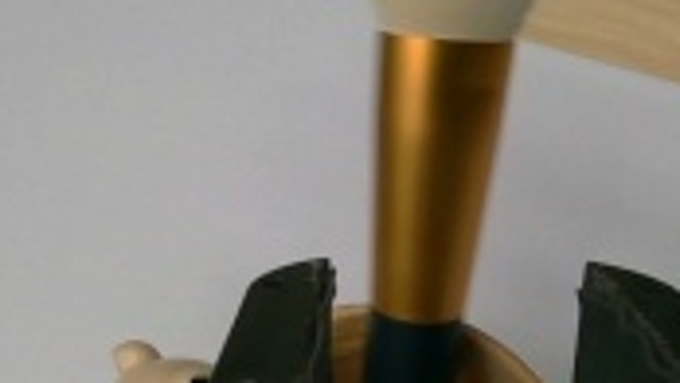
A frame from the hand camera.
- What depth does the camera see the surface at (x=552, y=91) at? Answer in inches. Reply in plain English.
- The z-distance from the camera to the surface at (x=552, y=91) is 11.3 inches.
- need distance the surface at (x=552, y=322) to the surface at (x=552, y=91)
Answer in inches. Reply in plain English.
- The distance from the surface at (x=552, y=322) to the surface at (x=552, y=91) is 3.4 inches.
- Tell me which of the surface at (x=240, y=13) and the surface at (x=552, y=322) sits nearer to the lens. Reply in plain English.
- The surface at (x=240, y=13) and the surface at (x=552, y=322) differ in depth, and the closer of them is the surface at (x=552, y=322).
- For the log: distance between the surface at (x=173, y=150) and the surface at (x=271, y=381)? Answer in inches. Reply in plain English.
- distance from the surface at (x=173, y=150) to the surface at (x=271, y=381) is roughly 9.8 inches
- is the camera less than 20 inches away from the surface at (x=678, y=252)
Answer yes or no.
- Yes
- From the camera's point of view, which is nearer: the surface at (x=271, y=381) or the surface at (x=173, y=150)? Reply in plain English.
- Of the surface at (x=271, y=381) and the surface at (x=173, y=150), the camera is closer to the surface at (x=271, y=381).
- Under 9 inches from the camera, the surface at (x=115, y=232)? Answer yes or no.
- No
